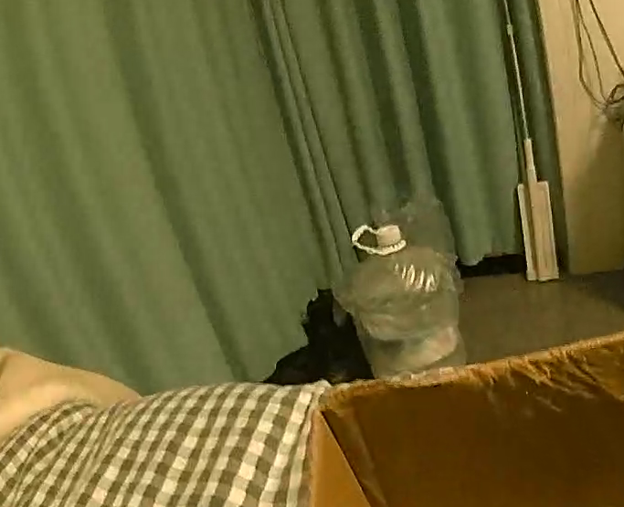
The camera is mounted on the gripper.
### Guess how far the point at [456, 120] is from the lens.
Approx. 1.89 m.

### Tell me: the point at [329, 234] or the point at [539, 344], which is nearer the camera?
The point at [539, 344].

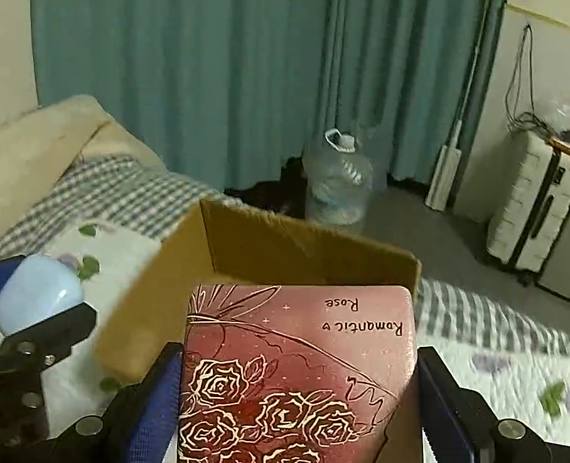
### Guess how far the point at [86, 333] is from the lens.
Approx. 0.16 m.

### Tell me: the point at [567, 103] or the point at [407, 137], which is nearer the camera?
The point at [567, 103].

